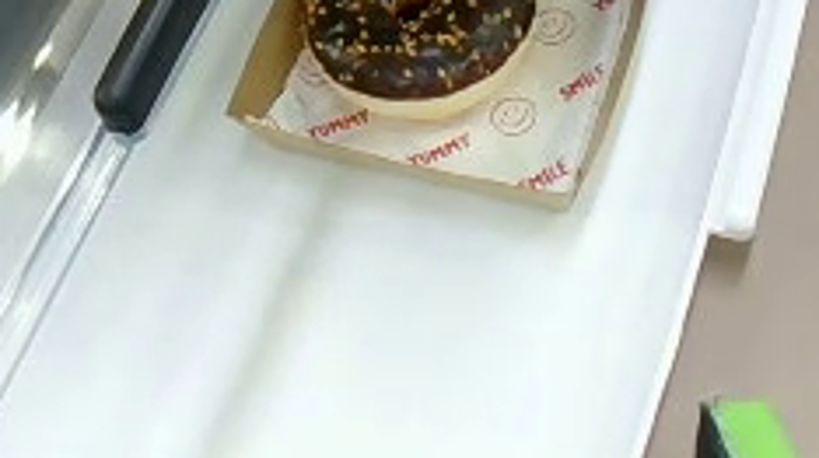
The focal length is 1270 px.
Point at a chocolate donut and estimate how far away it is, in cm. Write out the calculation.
Pixel: (425, 8)
Edges: (306, 13), (533, 13)
Size in pixels = 533 - 306 = 227 px
Physical size ≈ 9.1 cm
Depth = focal length * physical size / size in pixels = 1270 * 9.1 / 227 = 50.9 cm
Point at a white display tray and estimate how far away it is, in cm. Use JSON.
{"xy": [313, 421], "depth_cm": 43.7}
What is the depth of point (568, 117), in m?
0.483
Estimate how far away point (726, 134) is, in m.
0.462
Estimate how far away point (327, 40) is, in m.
0.496
